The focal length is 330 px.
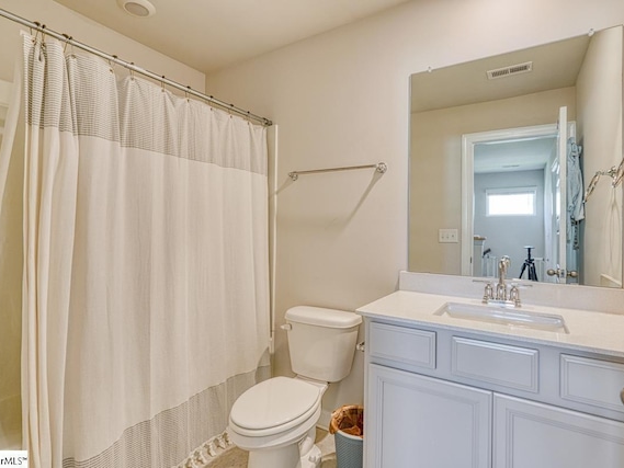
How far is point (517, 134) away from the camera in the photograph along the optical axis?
1532 millimetres

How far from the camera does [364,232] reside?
1.91 meters

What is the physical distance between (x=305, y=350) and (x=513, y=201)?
52.5 inches

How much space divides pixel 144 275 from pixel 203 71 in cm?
176

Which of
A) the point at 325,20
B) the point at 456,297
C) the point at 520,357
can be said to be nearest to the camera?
the point at 520,357

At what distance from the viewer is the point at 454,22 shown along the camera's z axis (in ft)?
5.41

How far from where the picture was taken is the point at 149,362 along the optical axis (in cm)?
160

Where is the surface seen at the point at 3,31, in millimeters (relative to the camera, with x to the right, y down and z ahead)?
(-1487, -981, 1674)

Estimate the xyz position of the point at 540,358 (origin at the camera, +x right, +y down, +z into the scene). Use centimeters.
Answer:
(72, 39, 103)

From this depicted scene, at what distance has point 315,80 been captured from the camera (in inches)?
82.7

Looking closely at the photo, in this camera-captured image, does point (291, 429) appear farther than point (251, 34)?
No

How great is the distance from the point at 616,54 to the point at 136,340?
2.40 metres

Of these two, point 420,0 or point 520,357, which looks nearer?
point 520,357

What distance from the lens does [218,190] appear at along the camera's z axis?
1937 millimetres

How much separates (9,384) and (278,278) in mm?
1357

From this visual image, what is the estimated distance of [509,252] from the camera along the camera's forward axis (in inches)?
61.1

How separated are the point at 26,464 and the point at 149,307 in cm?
66

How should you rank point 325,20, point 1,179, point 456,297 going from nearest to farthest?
point 1,179
point 456,297
point 325,20

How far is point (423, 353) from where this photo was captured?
4.02ft

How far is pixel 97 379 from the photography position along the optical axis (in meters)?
1.41

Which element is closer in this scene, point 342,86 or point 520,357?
point 520,357

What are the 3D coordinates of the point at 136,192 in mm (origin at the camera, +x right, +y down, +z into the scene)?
(-817, -195, 1594)

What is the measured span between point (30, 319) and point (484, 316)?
69.6 inches
